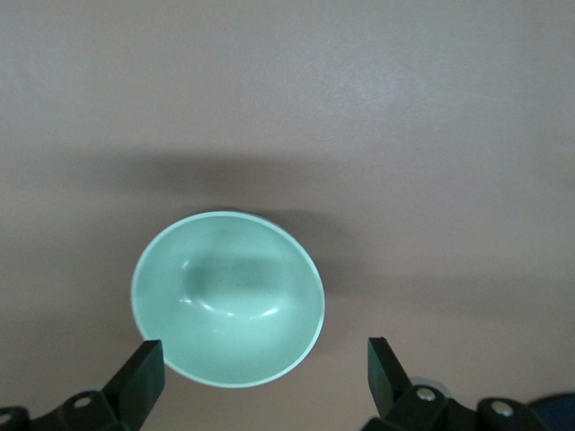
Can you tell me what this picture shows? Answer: It shows a shiny mint-green bowl on a plain greyish surface, with my black gripper fingers at the bottom edge.
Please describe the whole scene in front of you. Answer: I'm looking at a plain, greyish-beige surface with a pale green bowl on it, left of centre. Soft shadows spread around the bowl, and light glints off its inside. The two dark fingers of my gripper reach in from the bottom of the view, and the rest of the surface is empty.
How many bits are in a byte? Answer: Eight bits
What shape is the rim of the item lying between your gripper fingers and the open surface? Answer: Its rim is round.
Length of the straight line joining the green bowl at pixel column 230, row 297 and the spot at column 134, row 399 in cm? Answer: The distance is about 16.9 centimeters.
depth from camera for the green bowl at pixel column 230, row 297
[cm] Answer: Roughly 29.0 centimeters from the viewpoint.
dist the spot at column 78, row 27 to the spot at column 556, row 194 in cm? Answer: approx 37.4 centimeters
